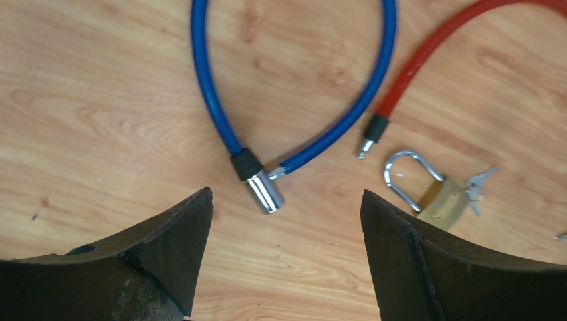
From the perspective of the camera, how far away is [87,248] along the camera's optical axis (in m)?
0.077

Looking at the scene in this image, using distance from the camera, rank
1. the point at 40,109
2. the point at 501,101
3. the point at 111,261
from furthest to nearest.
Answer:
the point at 501,101
the point at 40,109
the point at 111,261

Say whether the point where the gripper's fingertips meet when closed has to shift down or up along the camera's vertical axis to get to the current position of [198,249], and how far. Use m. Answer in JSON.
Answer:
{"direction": "down", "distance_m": 0.020}

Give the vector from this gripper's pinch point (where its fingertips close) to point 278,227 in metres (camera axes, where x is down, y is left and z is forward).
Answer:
(0.046, 0.009, 0.139)

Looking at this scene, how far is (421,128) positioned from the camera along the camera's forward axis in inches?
11.88

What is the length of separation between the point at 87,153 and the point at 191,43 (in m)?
0.122

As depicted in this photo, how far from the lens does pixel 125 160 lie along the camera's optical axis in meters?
0.240

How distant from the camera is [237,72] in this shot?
245 millimetres

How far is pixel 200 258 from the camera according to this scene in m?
0.129

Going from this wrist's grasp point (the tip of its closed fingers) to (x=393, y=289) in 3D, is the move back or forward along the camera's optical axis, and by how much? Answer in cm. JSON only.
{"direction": "back", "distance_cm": 4.7}

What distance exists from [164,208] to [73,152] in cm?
8.4

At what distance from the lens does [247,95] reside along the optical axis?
0.827 ft

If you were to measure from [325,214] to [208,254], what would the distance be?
0.122 metres

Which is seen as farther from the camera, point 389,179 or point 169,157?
point 389,179

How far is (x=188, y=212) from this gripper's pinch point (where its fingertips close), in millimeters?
53

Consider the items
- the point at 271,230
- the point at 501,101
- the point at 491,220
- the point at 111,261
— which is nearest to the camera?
the point at 111,261

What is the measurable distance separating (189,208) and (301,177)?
0.579ft

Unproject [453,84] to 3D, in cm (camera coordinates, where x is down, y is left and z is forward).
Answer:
(-8.2, -17.2, 29.9)

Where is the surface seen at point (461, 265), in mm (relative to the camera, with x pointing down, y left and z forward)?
(23, -39, 64)

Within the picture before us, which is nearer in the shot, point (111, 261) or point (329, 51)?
point (111, 261)

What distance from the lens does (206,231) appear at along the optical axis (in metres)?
0.138

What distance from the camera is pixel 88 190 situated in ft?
0.784

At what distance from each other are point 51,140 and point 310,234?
9.45 inches

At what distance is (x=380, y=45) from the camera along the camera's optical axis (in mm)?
270

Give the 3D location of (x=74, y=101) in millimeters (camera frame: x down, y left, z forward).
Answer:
(-48, 166, 222)

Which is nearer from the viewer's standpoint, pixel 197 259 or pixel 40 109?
pixel 197 259

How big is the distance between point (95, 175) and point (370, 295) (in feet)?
1.021
